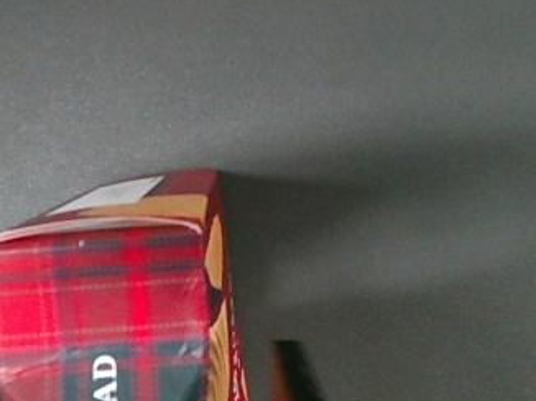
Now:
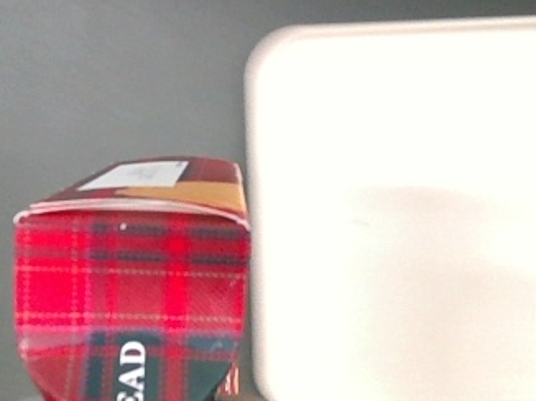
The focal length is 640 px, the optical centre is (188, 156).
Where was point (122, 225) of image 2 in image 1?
moved
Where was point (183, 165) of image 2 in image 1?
moved
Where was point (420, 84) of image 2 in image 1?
out of view
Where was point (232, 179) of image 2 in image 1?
moved
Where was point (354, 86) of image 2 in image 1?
out of view
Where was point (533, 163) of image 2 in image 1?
out of view
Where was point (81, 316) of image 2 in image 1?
moved
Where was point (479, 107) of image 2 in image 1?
out of view
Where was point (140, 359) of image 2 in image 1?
moved
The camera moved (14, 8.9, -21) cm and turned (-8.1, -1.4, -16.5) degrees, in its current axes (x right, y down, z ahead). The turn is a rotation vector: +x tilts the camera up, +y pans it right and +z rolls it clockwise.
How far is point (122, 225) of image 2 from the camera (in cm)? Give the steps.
Same point in image 1: it moved, so can't triangulate
Estimated depth ~ 10.5 cm
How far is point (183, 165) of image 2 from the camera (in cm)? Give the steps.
Same point in image 1: it moved, so can't triangulate
Estimated depth ~ 14.4 cm
